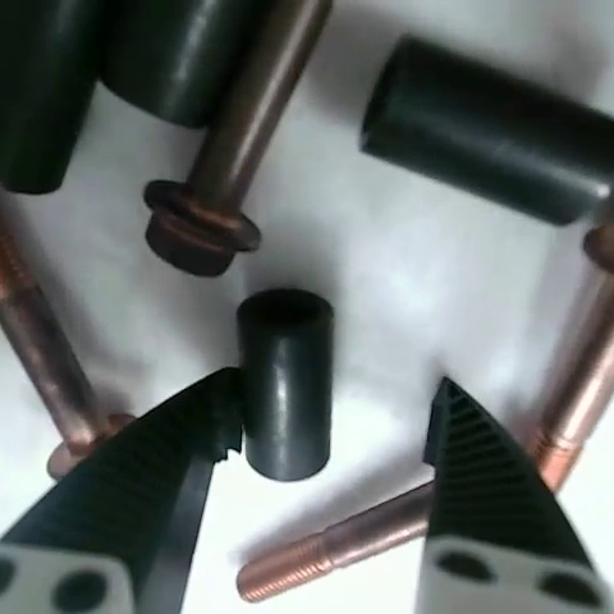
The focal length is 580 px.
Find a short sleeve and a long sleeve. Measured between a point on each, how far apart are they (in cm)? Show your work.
Short sleeve: pixel (287, 380), depth ~ 11.9 cm
Long sleeve: pixel (491, 127), depth ~ 9.2 cm
Difference across the image ~ 5.4 cm
Depth difference = 11.9 - 9.2 = 2.7 cm
Total distance = sqrt(difference across the image**2 + depth difference**2) = sqrt(5.4**2 + 2.7**2) = 6.0 cm
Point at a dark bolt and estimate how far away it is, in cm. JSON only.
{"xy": [227, 141], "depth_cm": 9.8}
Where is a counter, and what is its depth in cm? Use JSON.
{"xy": [394, 294], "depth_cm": 12.4}
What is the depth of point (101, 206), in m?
0.119
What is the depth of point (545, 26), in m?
0.098
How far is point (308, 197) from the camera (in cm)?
11.5
